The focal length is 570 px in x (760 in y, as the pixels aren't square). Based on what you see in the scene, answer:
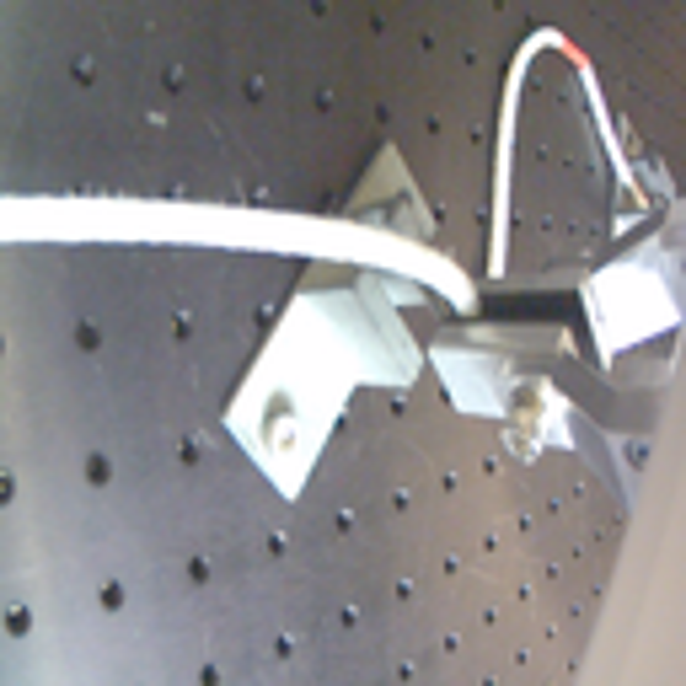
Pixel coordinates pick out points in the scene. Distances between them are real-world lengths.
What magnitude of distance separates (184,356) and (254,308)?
0.94 inches

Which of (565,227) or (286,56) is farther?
(565,227)

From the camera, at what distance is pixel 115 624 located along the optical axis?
13.4 centimetres

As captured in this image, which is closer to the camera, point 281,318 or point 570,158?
point 281,318

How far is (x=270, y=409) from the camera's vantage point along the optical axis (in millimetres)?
162

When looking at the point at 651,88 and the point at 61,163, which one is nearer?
the point at 61,163

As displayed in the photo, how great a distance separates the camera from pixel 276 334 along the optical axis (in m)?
0.163

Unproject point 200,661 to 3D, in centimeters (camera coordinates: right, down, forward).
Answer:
(-3.9, 6.6, 14.8)

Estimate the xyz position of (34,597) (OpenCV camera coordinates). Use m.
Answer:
(-0.075, 0.046, 0.122)

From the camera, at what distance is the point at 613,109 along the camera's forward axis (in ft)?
1.003

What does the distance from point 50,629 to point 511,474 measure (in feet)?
0.598

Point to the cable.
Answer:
[190,227]

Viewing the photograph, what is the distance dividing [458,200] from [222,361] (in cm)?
10.9

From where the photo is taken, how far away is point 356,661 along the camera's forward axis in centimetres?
18.1

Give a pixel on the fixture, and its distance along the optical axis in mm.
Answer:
(334, 361), 176 mm

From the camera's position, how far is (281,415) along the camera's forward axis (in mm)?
162

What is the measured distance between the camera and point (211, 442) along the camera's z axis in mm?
153

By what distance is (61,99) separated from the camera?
0.128 metres

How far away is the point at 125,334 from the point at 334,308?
0.194 ft
